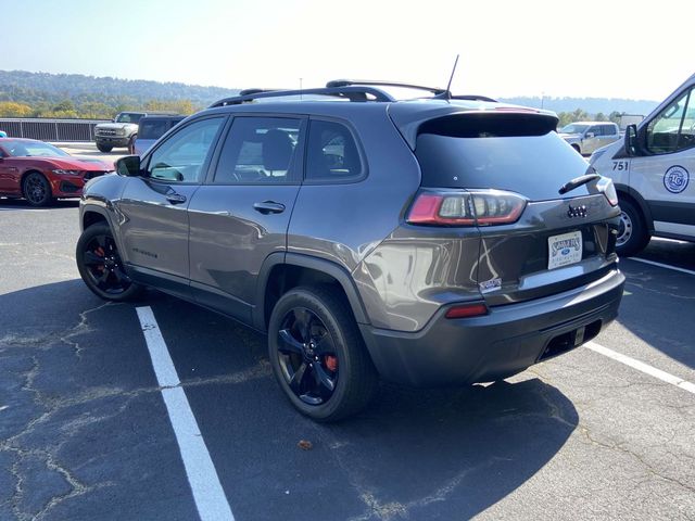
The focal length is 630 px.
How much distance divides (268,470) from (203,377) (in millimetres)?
1272

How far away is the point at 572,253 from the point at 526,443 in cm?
106

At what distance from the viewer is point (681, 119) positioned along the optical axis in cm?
702

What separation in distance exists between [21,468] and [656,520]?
300 cm

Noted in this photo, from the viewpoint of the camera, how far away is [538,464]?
3205 millimetres

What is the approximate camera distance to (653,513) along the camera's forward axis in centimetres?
280

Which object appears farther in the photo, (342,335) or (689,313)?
(689,313)

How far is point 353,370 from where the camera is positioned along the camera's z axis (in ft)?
10.9

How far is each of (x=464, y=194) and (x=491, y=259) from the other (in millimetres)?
338

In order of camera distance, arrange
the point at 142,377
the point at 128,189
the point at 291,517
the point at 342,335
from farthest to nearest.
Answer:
the point at 128,189
the point at 142,377
the point at 342,335
the point at 291,517

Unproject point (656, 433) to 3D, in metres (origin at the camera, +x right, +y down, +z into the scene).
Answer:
(1.73, 0.97, 3.52)

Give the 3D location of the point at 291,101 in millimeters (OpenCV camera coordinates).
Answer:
(-355, -1011, 3984)

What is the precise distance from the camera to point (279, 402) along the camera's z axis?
388 cm

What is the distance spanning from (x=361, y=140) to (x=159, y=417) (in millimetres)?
1966

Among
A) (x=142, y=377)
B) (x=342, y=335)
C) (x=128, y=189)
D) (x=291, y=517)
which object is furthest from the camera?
(x=128, y=189)

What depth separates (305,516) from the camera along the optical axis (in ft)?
9.08

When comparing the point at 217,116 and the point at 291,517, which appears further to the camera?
the point at 217,116

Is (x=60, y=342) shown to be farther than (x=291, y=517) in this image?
Yes

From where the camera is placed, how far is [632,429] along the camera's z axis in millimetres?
3570

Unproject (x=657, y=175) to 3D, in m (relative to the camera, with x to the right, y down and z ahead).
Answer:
(3.62, -1.00, 7.32)

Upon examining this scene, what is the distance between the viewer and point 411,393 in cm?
400

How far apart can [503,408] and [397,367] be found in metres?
1.02

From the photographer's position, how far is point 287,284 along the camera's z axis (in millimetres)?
3891
